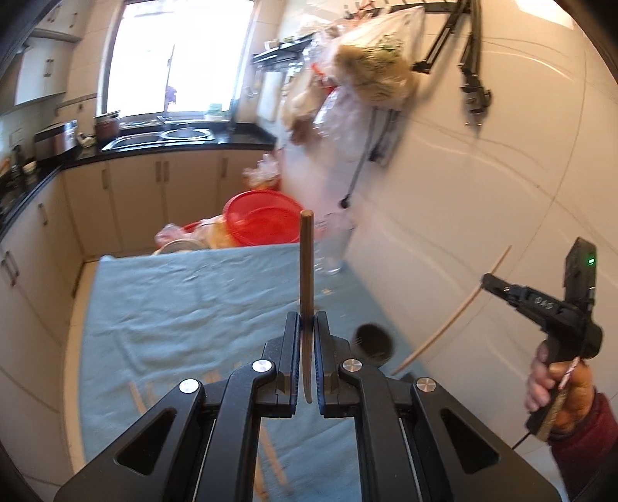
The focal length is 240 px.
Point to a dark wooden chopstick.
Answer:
[306,267]

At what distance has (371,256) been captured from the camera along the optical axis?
2.523 ft

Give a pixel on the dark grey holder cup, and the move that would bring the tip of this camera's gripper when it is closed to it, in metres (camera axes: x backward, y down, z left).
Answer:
(373, 342), offset (-0.280, 0.123, -0.123)

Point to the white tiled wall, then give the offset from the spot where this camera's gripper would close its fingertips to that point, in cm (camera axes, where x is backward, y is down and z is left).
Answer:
[483, 193], offset (-27.5, -17.7, -39.1)

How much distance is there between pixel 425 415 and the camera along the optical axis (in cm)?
4.8

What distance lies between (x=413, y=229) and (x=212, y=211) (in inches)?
51.22

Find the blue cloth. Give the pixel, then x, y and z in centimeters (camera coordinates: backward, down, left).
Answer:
[193,309], at (-44.8, 10.8, 23.7)

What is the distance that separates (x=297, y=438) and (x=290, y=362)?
0.337 metres

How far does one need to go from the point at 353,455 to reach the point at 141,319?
47.0cm

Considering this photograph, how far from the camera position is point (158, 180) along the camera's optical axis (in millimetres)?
1181

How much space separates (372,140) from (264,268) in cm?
51.4

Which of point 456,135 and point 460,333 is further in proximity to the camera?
point 460,333

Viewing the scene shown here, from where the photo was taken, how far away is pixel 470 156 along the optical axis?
412 mm

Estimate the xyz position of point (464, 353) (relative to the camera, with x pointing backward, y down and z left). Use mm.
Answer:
(-476, 246, -402)

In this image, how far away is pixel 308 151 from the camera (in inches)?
41.00

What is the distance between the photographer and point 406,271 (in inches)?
25.26

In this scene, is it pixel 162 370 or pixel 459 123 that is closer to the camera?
pixel 162 370

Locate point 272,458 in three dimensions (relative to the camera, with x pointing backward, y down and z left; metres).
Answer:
(-0.263, 0.305, 0.053)

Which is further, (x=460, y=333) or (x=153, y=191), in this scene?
(x=153, y=191)

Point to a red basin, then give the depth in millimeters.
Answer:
[263, 224], 1038 millimeters

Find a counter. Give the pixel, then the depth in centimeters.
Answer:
(154, 147), 104.9 centimeters

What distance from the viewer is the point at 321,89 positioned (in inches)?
30.24

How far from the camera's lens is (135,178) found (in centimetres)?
108.9
